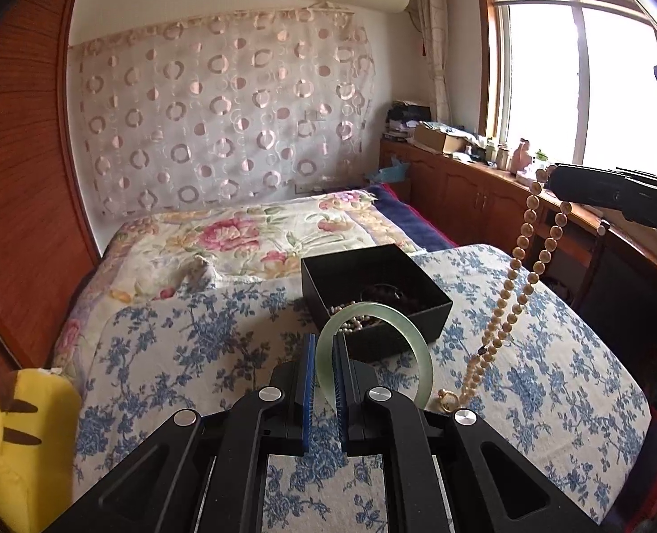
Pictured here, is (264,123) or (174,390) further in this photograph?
(264,123)

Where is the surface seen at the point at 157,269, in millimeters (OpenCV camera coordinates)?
(-619, 8, 863)

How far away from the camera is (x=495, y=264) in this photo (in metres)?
0.427

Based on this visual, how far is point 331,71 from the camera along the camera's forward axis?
1699mm

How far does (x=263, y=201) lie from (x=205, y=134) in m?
0.703

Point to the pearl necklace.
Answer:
[518,253]

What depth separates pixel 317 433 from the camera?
201mm

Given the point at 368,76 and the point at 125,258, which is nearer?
the point at 125,258

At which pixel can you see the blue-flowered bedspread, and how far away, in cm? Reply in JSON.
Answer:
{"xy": [191, 335], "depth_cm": 28.7}

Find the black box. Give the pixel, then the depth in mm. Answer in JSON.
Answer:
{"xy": [437, 310], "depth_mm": 253}

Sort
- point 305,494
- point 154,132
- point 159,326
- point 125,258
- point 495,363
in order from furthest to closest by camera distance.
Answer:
1. point 154,132
2. point 125,258
3. point 159,326
4. point 495,363
5. point 305,494

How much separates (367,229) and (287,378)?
3.587ft

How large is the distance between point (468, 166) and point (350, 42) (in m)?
1.331

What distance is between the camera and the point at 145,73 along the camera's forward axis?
3.986 feet

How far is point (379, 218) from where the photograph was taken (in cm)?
127.4

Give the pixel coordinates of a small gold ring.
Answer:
(447, 400)

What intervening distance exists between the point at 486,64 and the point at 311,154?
61.32 inches

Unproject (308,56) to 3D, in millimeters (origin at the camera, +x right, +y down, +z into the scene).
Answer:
(-137, -1547, 1584)

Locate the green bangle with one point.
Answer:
(417, 348)

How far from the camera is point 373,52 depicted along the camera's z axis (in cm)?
170.3

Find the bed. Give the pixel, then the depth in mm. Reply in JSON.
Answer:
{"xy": [548, 371], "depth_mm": 234}

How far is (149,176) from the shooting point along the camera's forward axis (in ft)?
5.324

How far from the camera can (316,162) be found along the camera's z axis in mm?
2062
